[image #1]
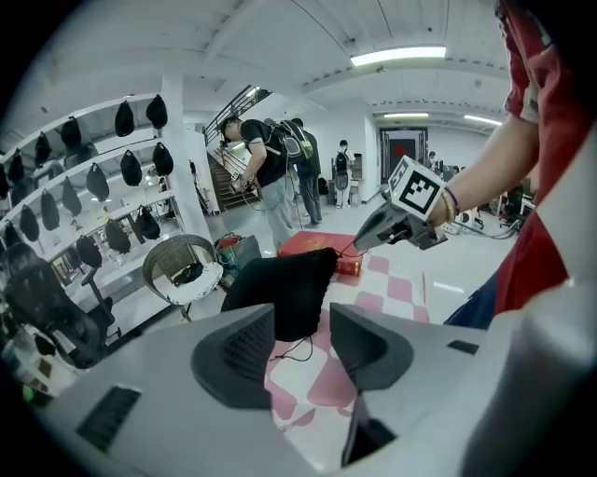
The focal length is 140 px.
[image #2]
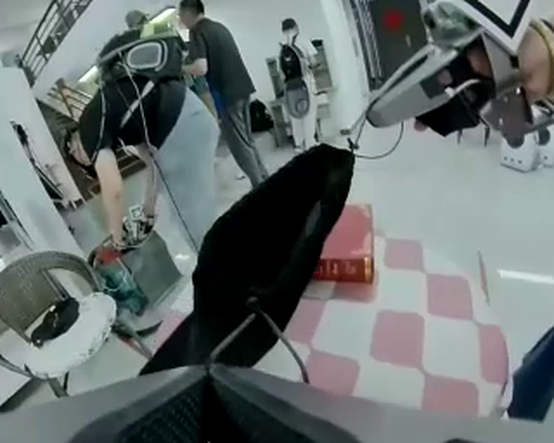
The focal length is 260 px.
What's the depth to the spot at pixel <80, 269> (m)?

Around 0.87 meters

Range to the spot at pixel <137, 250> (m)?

Around 1.24 meters

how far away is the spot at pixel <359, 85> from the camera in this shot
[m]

Around 4.57 meters

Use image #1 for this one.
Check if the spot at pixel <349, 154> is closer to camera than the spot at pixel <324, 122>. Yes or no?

Yes

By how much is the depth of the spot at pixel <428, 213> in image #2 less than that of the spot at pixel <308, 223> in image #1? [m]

0.79 meters

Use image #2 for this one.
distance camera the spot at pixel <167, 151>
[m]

Around 1.02 meters

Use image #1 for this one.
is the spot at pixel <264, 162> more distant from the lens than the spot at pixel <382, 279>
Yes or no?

Yes

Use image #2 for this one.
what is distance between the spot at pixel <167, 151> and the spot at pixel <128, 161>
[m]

Around 3.51 meters

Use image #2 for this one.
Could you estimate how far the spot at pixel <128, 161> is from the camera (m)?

Around 3.84 meters

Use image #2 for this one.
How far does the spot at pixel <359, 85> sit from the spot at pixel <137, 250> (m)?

Around 4.78 meters

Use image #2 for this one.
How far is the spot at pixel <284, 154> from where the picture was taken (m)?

Around 3.41 meters

